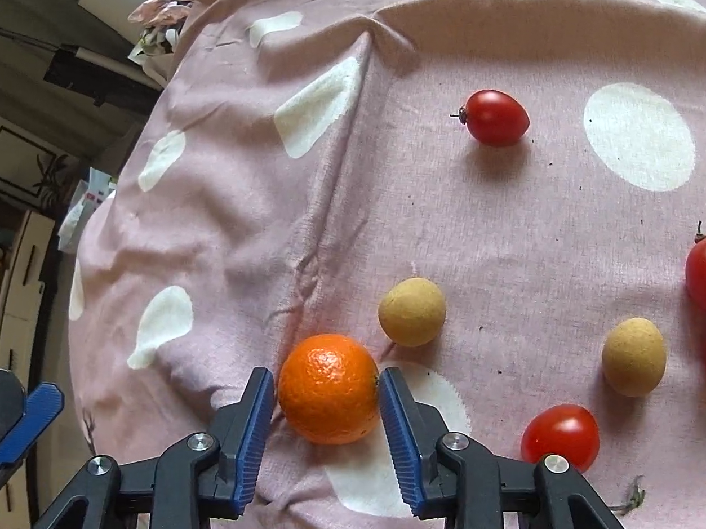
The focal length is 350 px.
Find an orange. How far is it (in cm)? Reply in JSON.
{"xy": [328, 377], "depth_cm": 11.6}
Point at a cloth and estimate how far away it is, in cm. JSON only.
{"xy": [300, 171], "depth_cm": 17.0}
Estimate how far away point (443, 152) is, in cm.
15.9
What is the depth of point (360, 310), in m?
0.158
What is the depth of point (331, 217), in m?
0.155
